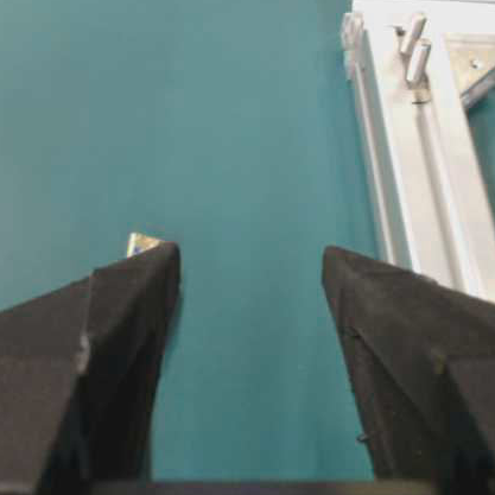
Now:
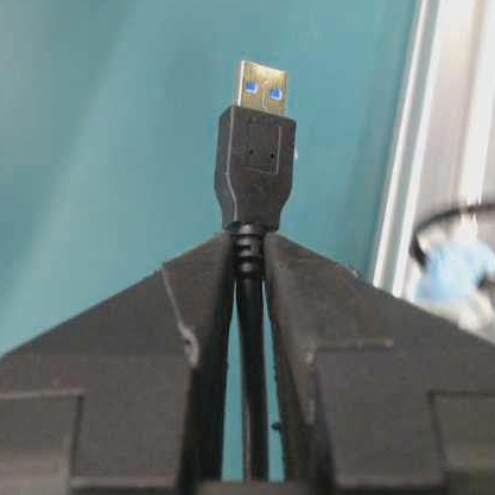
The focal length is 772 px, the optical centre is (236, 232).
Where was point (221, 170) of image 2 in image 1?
moved
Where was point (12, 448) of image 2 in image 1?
on the gripper
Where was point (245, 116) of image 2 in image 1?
moved
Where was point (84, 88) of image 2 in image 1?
out of view
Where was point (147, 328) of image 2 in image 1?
on the gripper
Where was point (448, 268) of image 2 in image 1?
out of view
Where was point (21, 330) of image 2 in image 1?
out of view
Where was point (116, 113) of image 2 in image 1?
out of view
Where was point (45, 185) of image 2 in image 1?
out of view
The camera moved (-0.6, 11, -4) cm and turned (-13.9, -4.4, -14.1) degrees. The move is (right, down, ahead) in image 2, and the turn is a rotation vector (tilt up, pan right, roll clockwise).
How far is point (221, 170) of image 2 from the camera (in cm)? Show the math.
Match in image 1: it moved, so can't triangulate
Estimated depth ≈ 16.4 cm
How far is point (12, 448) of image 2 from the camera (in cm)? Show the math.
Match in image 1: it moves with the camera, so can't triangulate
Estimated depth ≈ 6.6 cm
